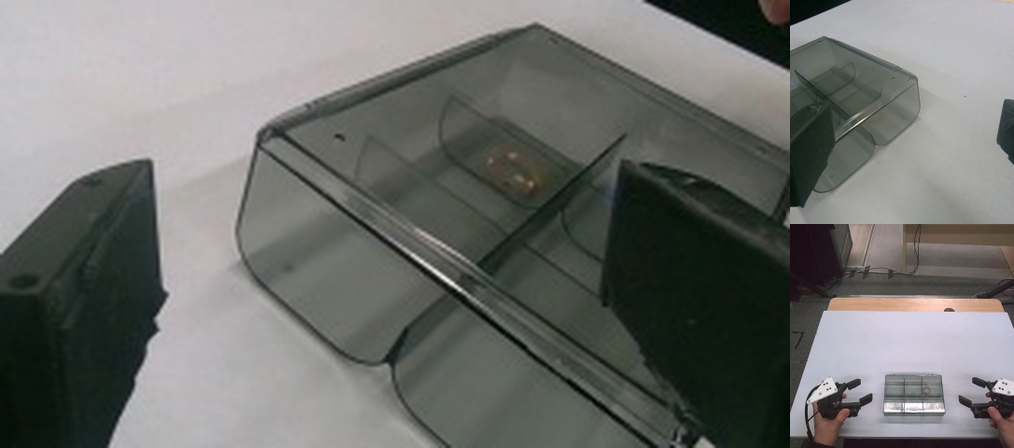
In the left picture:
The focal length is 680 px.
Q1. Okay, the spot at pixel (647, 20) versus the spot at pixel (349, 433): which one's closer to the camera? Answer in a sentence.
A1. Of the spot at pixel (647, 20) and the spot at pixel (349, 433), the lower depth value goes to the spot at pixel (349, 433).

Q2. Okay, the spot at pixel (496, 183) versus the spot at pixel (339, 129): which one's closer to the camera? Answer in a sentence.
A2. Of the spot at pixel (496, 183) and the spot at pixel (339, 129), the lower depth value goes to the spot at pixel (339, 129).

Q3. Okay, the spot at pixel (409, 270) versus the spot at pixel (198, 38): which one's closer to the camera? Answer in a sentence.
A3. Of the spot at pixel (409, 270) and the spot at pixel (198, 38), the lower depth value goes to the spot at pixel (409, 270).

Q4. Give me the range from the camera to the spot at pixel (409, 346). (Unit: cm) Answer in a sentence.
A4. The camera is separated from the spot at pixel (409, 346) by 17.9 cm.

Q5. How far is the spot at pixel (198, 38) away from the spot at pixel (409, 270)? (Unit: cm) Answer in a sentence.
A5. A string stretched from the spot at pixel (198, 38) to the spot at pixel (409, 270) would measure 19.1 cm.

